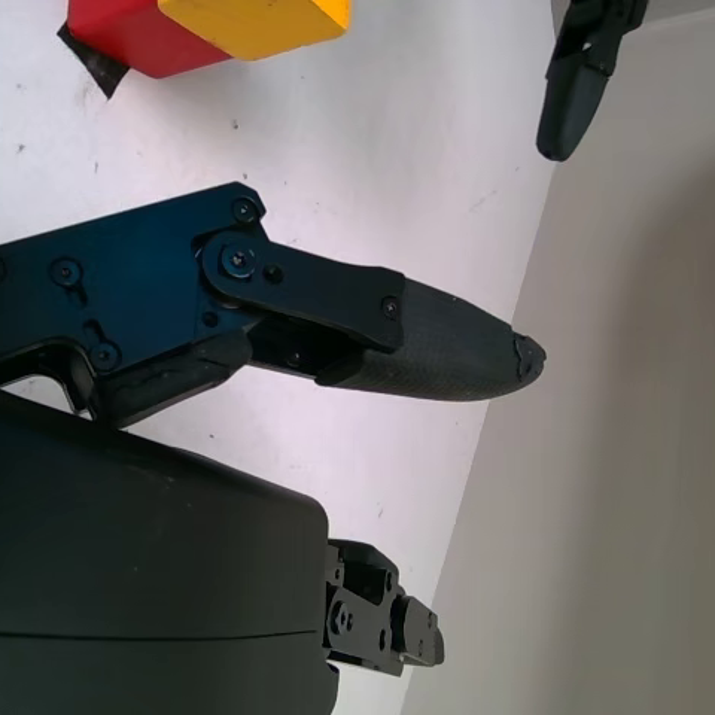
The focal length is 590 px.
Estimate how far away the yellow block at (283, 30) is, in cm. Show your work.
Real span ≈ 5.3 cm
Edge pixels: (189, 30), (346, 30)
Span in pixels = 346 - 189 = 157 px
Distance = focal length · real span / span in pixels = 590 · 5.3 / 157 = 19.9 cm
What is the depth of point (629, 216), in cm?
103.1
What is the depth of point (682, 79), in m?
1.105
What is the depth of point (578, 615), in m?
0.789
